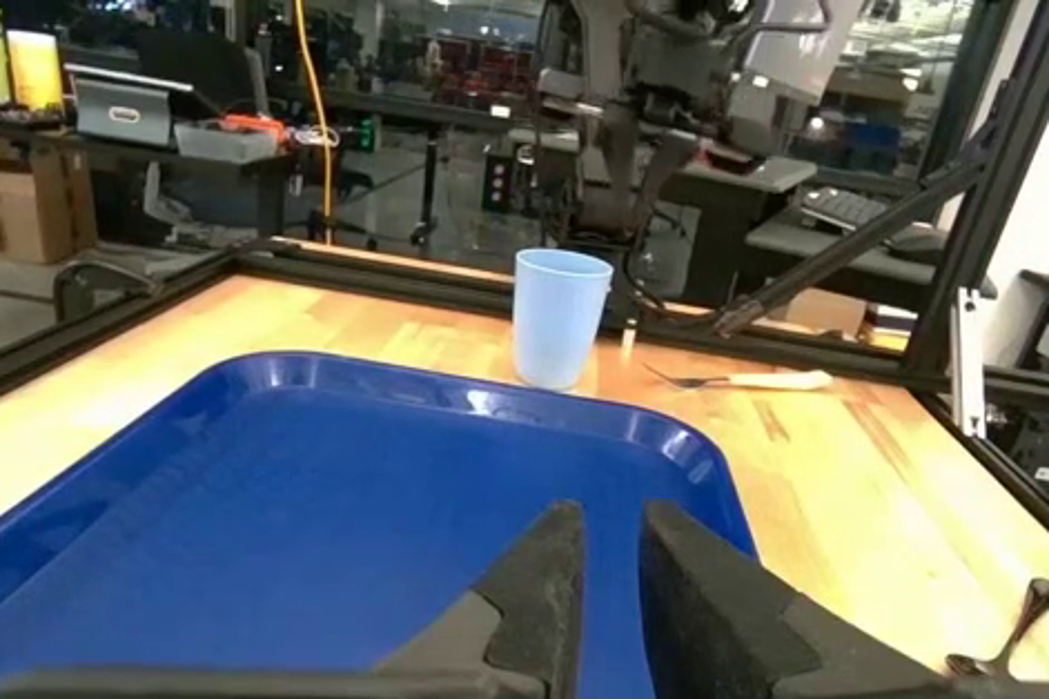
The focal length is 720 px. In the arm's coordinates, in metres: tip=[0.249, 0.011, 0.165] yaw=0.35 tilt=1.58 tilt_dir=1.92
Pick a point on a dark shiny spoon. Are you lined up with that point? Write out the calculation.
Dark shiny spoon: pixel (1047, 593)
Spot straight below the gripper: below the image
Error right in the image ≈ 0.328 m
Error up in the image ≈ 0.273 m
Image right, in the arm's axes = (cos(yaw), sin(yaw)) = (cos(0.35), sin(0.35)) = (0.939, 0.343)
Image up, in the arm's axes = (-sin(yaw), cos(yaw)) = (-0.343, 0.939)
Move = error right × image right + error up × image up = 0.328 × (0.939, 0.343) + 0.273 × (-0.343, 0.939) = (0.214, 0.369) m
Target = tip + move = (0.249, 0.011) + (0.214, 0.369) = (0.463, 0.380) m
Length of the move = √(0.214² + 0.369²) = 0.427 m
Lined up (within 0.02 m)? 0.427 ≥ 0.02, so no
